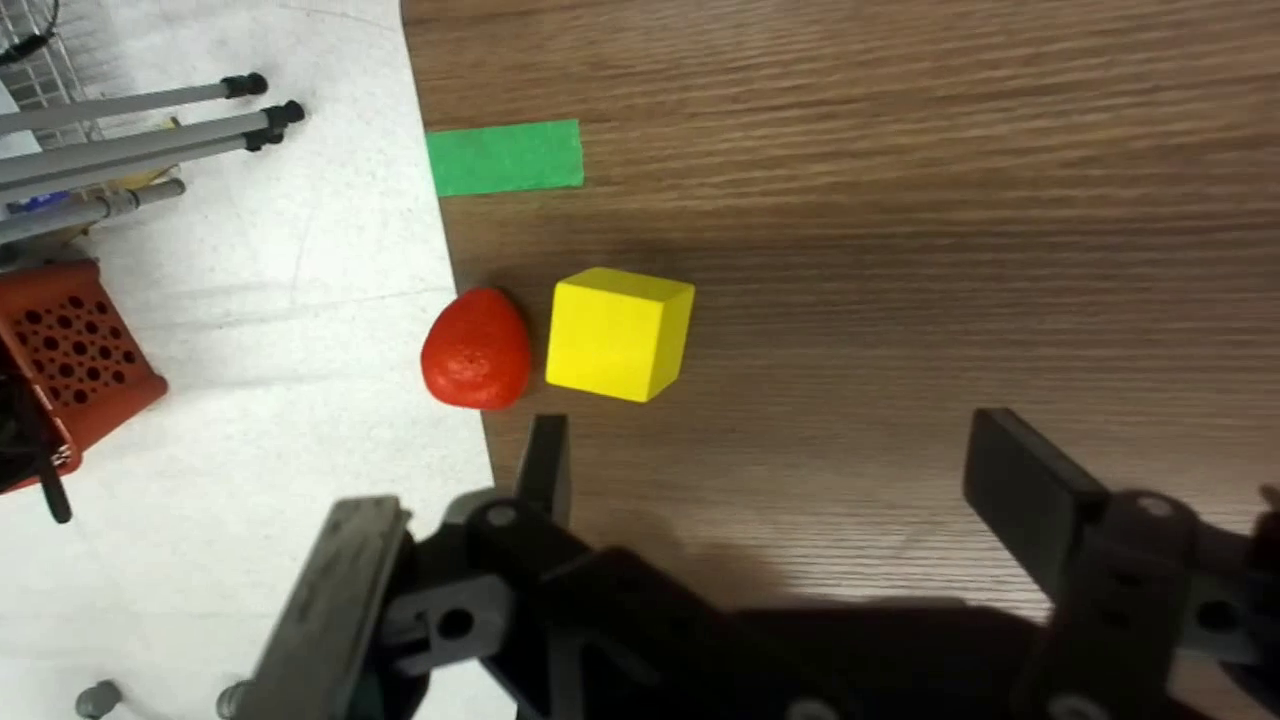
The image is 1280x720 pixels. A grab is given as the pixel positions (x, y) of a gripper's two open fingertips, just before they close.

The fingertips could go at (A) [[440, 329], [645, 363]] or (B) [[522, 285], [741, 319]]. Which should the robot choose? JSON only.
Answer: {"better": "B", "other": "finger_hits_object"}

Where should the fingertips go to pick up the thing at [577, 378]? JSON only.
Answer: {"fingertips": [[541, 306], [715, 339]]}

